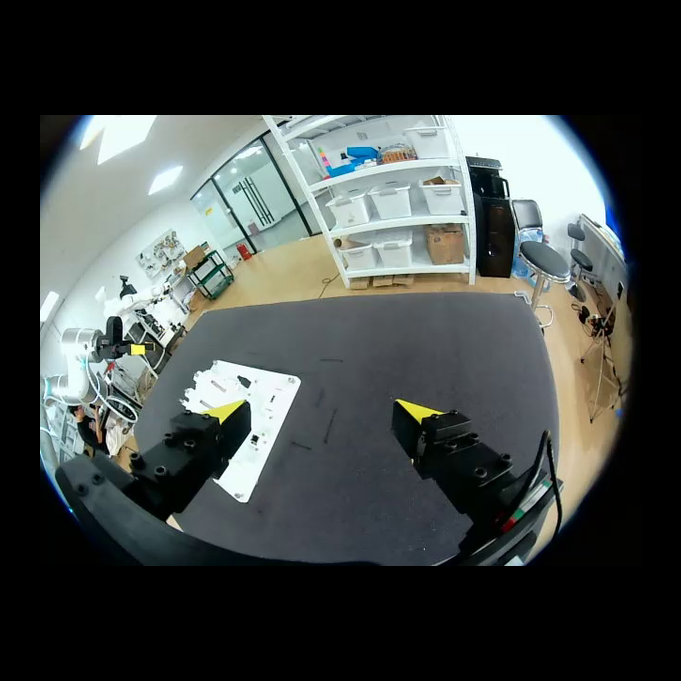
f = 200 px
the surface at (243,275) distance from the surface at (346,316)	3.11 m
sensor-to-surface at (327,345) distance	0.39 m
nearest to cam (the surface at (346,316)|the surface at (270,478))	The surface at (270,478)
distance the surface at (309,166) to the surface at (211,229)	2.87 m
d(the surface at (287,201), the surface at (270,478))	3.39 m
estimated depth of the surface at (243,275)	3.00 m
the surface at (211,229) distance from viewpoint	3.16 m
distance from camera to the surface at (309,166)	1.45 m
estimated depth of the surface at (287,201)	2.62 m
